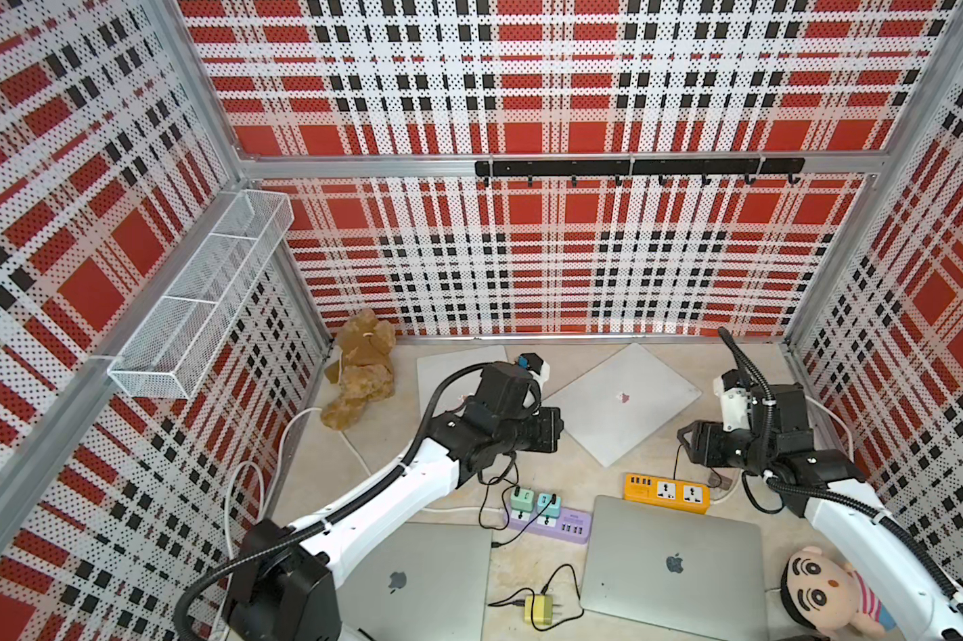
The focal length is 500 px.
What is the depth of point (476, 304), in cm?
122.7
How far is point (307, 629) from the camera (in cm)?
42.5
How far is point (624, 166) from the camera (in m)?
0.904
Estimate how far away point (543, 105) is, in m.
0.847
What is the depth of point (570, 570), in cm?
86.2
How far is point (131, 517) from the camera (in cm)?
68.7
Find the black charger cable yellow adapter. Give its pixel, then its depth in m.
(539, 609), 0.811 m
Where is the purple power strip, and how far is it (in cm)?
(572, 525), 89.3 cm
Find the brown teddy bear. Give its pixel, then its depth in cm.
(363, 370), 97.1 cm
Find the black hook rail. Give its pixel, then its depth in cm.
(619, 168), 90.6 cm
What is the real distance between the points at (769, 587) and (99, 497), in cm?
100.8
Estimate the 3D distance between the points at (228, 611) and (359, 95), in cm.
79.3
